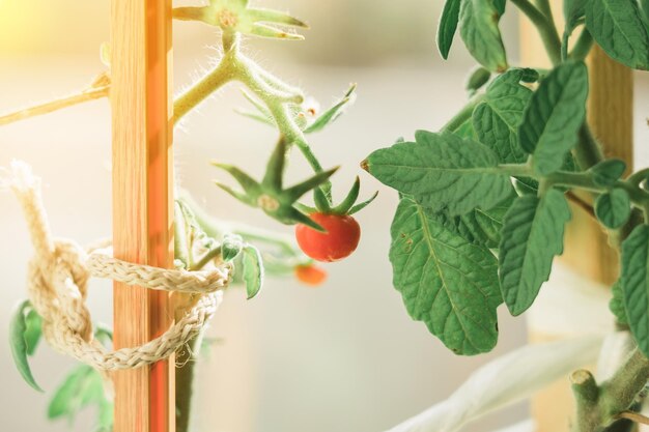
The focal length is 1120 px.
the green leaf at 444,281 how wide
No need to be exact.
approximately 3 cm
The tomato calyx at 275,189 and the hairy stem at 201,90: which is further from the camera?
the hairy stem
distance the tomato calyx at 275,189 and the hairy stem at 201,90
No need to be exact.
approximately 7 cm
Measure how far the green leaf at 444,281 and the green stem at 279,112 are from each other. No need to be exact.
approximately 8 cm
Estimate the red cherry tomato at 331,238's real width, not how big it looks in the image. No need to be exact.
approximately 2 cm
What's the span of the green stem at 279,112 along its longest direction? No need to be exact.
approximately 6 cm
